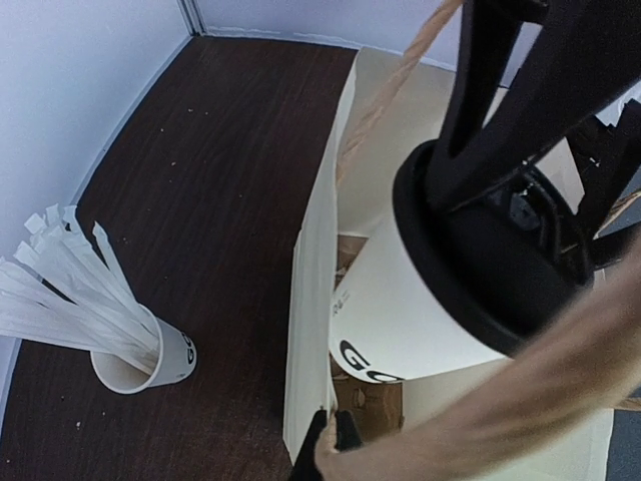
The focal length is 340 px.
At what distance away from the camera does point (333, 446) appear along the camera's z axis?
7.2cm

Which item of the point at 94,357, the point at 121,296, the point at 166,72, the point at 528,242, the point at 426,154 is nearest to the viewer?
the point at 528,242

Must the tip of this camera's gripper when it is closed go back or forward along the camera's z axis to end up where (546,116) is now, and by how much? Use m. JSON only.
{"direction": "back", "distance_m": 0.041}

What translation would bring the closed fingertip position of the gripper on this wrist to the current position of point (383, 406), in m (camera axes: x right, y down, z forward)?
(0.052, 0.100, 0.212)

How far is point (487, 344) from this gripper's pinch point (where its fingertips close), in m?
0.051

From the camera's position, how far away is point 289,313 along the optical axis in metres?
0.377

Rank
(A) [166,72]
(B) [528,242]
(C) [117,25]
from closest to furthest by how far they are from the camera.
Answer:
(B) [528,242]
(C) [117,25]
(A) [166,72]

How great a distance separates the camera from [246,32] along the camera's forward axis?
0.596 meters

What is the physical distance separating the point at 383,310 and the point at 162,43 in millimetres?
738

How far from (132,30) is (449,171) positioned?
68.3 cm

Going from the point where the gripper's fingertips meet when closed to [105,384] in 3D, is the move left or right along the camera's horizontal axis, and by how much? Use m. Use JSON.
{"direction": "left", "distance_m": 0.213}

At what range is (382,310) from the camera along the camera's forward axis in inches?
4.63

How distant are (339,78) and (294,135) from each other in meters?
0.146

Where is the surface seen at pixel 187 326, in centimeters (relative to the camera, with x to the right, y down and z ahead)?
(-17.4, 9.3, 38.4)

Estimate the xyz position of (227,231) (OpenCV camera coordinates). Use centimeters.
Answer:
(-13.2, -2.4, 42.6)

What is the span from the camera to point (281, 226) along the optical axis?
1.398 ft

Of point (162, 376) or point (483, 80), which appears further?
point (162, 376)

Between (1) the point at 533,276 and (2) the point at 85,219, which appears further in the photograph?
(2) the point at 85,219

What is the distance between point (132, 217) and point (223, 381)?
0.900 feet

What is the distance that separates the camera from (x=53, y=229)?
18.1 cm

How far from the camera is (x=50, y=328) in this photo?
207 mm

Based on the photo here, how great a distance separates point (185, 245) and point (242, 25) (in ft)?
1.692

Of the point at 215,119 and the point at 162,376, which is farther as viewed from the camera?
the point at 215,119

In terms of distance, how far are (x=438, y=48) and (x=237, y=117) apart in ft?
1.293

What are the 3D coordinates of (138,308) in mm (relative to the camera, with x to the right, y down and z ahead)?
(-164, 50, 257)

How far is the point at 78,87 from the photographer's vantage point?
16.22 inches

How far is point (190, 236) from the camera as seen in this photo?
426 mm
